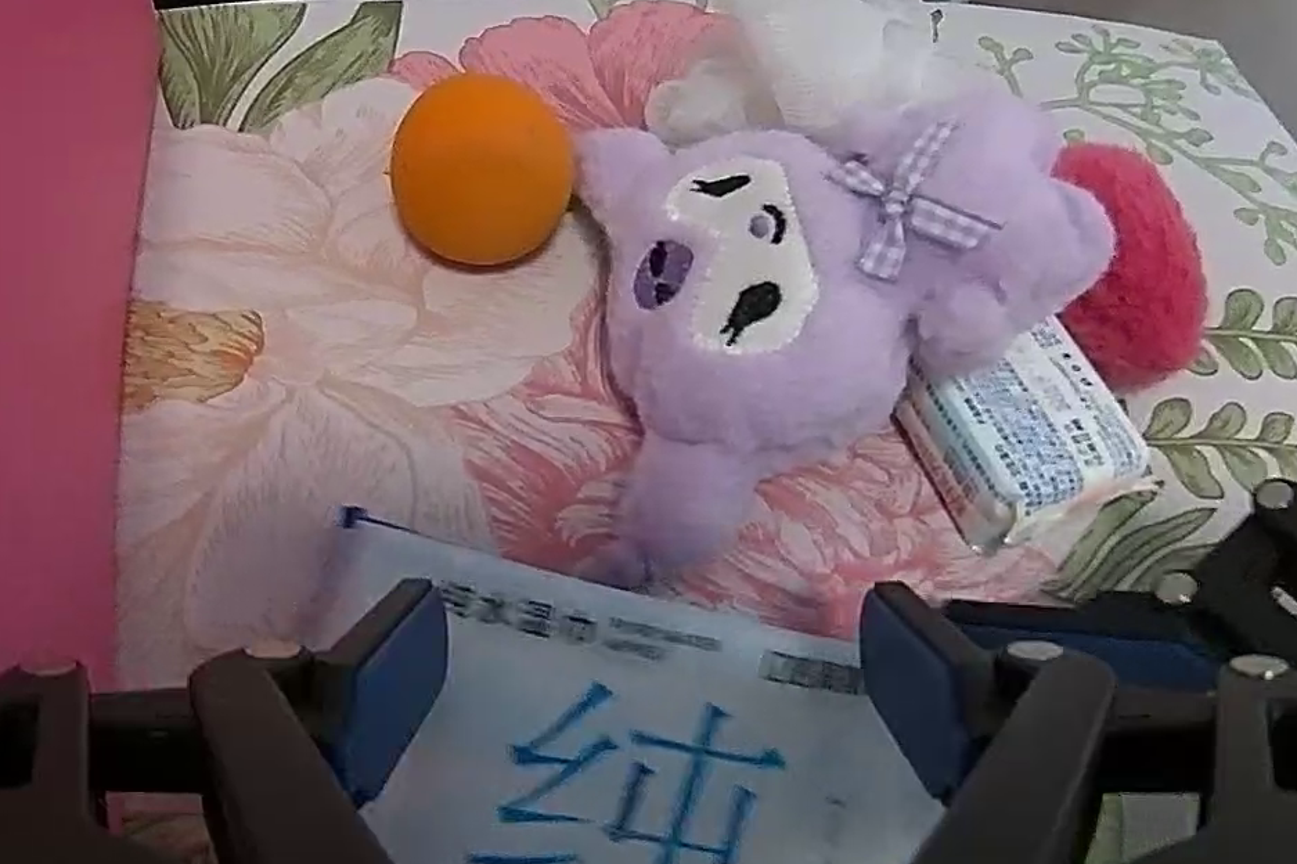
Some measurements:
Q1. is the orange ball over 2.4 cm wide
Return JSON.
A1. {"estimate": true}

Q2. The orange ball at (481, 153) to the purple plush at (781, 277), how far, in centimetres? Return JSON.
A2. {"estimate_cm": 7.0}

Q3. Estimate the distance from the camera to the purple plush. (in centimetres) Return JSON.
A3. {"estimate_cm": 19.0}

